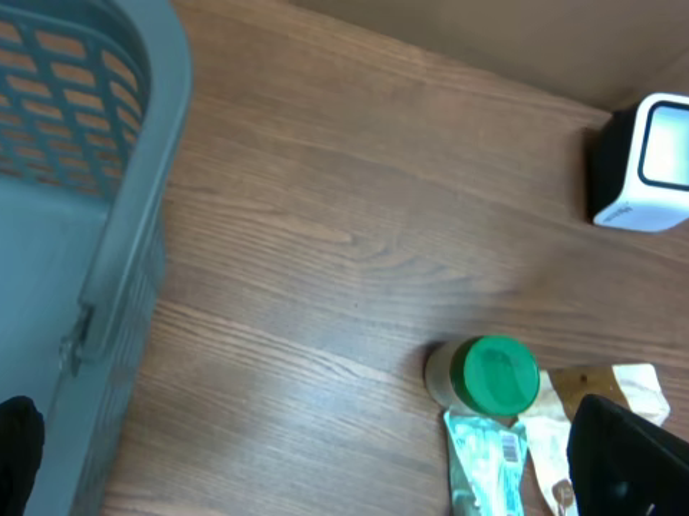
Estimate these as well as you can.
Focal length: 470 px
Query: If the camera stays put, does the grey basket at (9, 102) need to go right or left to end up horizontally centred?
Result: Right.
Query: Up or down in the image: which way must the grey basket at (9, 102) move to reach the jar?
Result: Down.
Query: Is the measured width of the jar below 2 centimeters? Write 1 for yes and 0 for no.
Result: 0
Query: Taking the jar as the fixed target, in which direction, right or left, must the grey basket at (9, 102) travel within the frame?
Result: Right.
